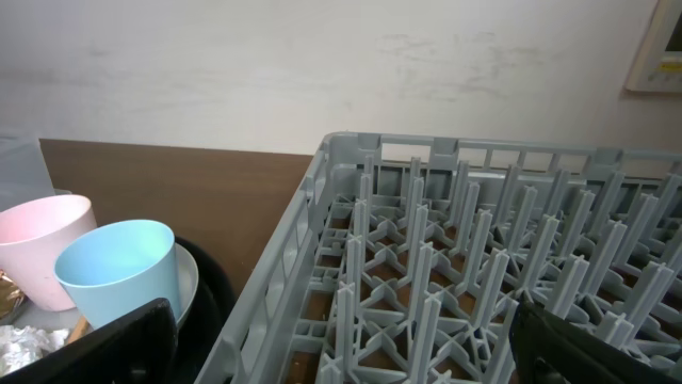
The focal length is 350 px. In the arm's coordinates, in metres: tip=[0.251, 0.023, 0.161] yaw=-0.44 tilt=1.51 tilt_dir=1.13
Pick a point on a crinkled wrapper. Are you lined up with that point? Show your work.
Crinkled wrapper: pixel (29, 342)
Where the gripper would land, going straight down: below the picture
Offset right in the picture ~ -0.225 m
Offset up in the picture ~ 0.101 m
Picture right, in the arm's axes = (cos(yaw), sin(yaw)) = (cos(-0.44), sin(-0.44)) = (0.905, -0.426)
Picture up, in the arm's axes = (-sin(yaw), cos(yaw)) = (0.426, 0.905)
Move = offset right * picture right + offset up * picture up = -0.225 * (0.905, -0.426) + 0.101 * (0.426, 0.905) = (-0.161, 0.187) m
New position = tip + move = (0.251, 0.023) + (-0.161, 0.187) = (0.090, 0.210) m
Length of the move = sqrt((-0.161)**2 + 0.187**2) = 0.247 m
Lined up (within 0.02 m)? 0.247 >= 0.02, so no
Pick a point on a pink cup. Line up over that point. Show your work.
Pink cup: pixel (25, 260)
Where the gripper would land, going straight down: below the picture
Offset right in the picture ~ -0.243 m
Offset up in the picture ~ 0.141 m
Picture right, in the arm's axes = (cos(yaw), sin(yaw)) = (cos(-0.44), sin(-0.44)) = (0.905, -0.426)
Picture up, in the arm's axes = (-sin(yaw), cos(yaw)) = (0.426, 0.905)
Move = offset right * picture right + offset up * picture up = -0.243 * (0.905, -0.426) + 0.141 * (0.426, 0.905) = (-0.160, 0.231) m
New position = tip + move = (0.251, 0.023) + (-0.160, 0.231) = (0.091, 0.254) m
Length of the move = sqrt((-0.160)**2 + 0.231**2) = 0.281 m
Lined up to begin with (within 0.02 m)? 0.281 >= 0.02, so no
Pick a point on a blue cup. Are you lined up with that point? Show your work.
Blue cup: pixel (117, 266)
Where the gripper would land, going straight down: below the picture
Offset right in the picture ~ -0.180 m
Offset up in the picture ~ 0.151 m
Picture right, in the arm's axes = (cos(yaw), sin(yaw)) = (cos(-0.44), sin(-0.44)) = (0.905, -0.426)
Picture up, in the arm's axes = (-sin(yaw), cos(yaw)) = (0.426, 0.905)
Move = offset right * picture right + offset up * picture up = -0.180 * (0.905, -0.426) + 0.151 * (0.426, 0.905) = (-0.099, 0.213) m
New position = tip + move = (0.251, 0.023) + (-0.099, 0.213) = (0.152, 0.236) m
Length of the move = sqrt((-0.099)**2 + 0.213**2) = 0.235 m
Lined up (within 0.02 m)? 0.235 >= 0.02, so no
